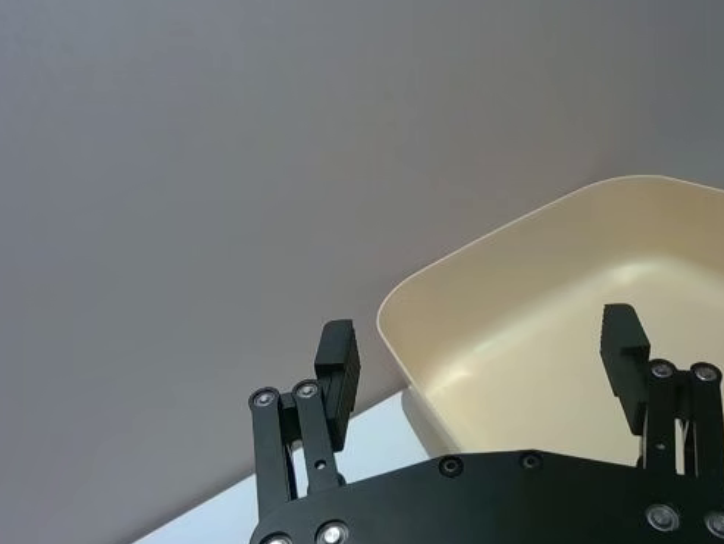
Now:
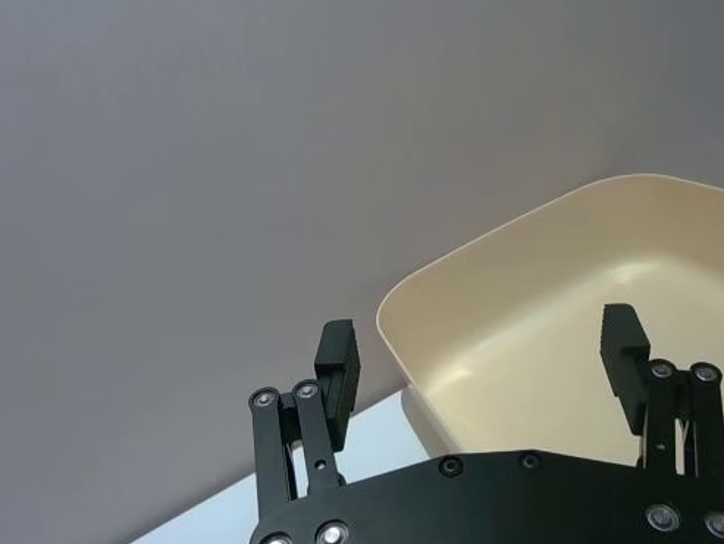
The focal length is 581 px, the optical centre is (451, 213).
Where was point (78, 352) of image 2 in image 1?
[79, 352]
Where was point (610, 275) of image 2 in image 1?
[611, 276]
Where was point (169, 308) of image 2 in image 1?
[170, 308]
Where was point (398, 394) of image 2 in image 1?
[399, 395]
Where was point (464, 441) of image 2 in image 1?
[465, 442]
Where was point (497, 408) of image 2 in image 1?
[497, 408]
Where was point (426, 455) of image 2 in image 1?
[426, 455]
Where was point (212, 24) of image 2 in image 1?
[213, 24]
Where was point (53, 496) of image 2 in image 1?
[54, 496]
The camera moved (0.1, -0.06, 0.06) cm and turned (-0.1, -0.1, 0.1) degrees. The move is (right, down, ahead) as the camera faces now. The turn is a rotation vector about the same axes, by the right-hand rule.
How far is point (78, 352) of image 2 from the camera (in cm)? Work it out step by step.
Match in image 1: (79, 352)
Lens distortion: small
Corrected for the turn = (79, 352) rotated by (0.1, 0.1, -0.1) degrees = (81, 351)
Shift in x = 81 - 78 = 3 px, too small to triangulate
Estimated depth: about 32.4 cm
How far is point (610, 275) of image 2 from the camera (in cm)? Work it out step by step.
Match in image 1: (611, 276)
Lens distortion: small
Corrected for the turn = (611, 276) rotated by (0.1, 0.1, -0.1) degrees = (612, 275)
Shift in x = 612 - 610 = 2 px, too small to triangulate
Estimated depth: about 45.8 cm
